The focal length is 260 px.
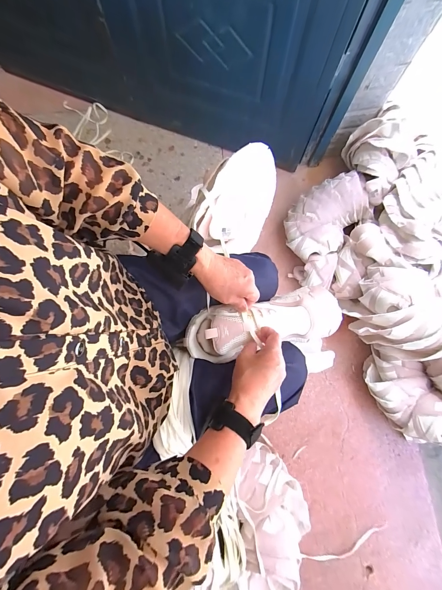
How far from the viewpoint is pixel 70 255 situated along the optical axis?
228mm

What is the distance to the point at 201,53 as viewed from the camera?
692mm

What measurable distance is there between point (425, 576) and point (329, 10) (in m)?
1.463

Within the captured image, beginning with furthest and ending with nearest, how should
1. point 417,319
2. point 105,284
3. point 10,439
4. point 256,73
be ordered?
point 256,73
point 417,319
point 105,284
point 10,439

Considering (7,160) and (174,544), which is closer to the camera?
(7,160)

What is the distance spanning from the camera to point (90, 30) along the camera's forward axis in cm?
76.5

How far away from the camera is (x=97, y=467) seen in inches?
8.57

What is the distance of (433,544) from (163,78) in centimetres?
159.2

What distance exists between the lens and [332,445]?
2.638 feet

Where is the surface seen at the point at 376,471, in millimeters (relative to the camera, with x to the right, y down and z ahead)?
(471, 535, 795)

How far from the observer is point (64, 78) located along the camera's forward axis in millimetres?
974

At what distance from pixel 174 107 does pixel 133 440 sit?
1022 mm

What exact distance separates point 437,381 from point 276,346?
0.632 metres

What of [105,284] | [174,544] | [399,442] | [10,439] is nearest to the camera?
[10,439]

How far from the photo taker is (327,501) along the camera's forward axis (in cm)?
77.3

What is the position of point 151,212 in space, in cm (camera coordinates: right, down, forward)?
(-8.0, -9.6, 30.3)

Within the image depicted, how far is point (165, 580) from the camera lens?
215 mm

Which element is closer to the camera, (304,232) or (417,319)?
(417,319)

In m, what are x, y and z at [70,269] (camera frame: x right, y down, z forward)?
(-0.131, -0.022, 0.228)

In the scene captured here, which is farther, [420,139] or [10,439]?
[420,139]

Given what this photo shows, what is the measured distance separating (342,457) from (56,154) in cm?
98.8

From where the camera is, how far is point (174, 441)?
0.387 meters

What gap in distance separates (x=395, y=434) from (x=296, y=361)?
0.629m
